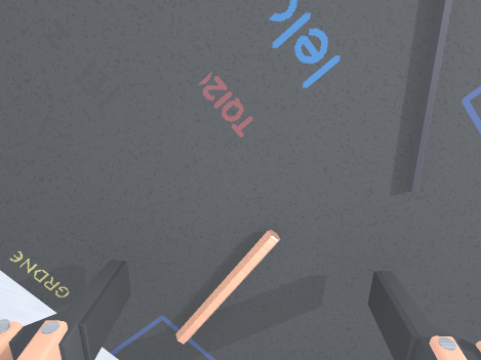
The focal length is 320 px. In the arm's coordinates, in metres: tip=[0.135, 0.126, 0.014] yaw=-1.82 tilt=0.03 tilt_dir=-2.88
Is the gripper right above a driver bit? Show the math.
Driver bit: pixel (228, 285)
Going straight down, the gripper lands at: (249, 272)
Offset right in the image ≈ -0.010 m
Offset up in the image ≈ -0.007 m
Image right, in the arm's axes = (cos(yaw), sin(yaw)) = (cos(-1.82), sin(-1.82)) = (-0.247, -0.969)
Image up, in the arm's axes = (-sin(yaw), cos(yaw)) = (0.969, -0.247)
Move = offset right × image right + offset up × image up = -0.010 × (-0.247, -0.969) + (-0.007) × (0.969, -0.247) = (-0.004, 0.011) m
New position = tip + move = (0.135, 0.126) + (-0.004, 0.011) = (0.131, 0.137) m
Length of the move = √((-0.004)² + 0.011²) = 0.012 m
Lined up (within 0.02 m)? 0.012 < 0.02, so yes
